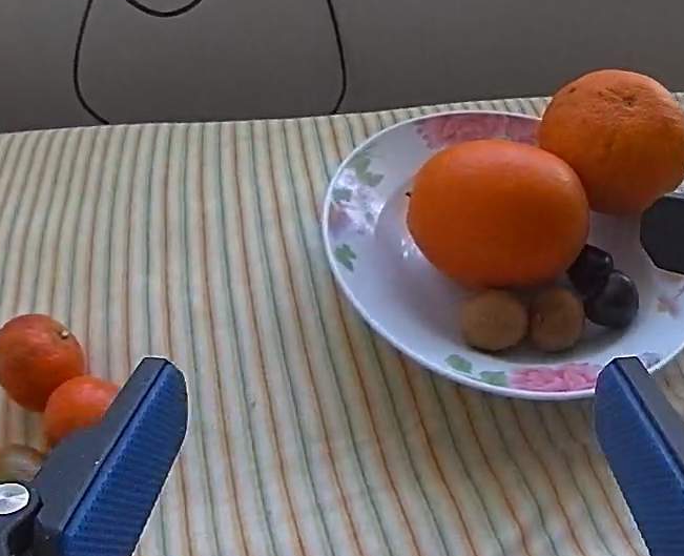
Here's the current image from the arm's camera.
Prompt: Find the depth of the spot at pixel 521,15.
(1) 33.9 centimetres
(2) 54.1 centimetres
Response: 2

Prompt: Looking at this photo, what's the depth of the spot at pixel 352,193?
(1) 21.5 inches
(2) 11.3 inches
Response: 2

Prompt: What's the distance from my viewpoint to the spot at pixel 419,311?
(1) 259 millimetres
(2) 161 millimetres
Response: 1

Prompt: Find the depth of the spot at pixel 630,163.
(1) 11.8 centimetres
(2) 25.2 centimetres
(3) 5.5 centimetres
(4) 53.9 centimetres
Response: 2

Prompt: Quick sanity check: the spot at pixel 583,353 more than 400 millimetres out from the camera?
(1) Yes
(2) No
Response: 2

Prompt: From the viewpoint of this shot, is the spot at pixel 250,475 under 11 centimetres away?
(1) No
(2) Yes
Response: 1

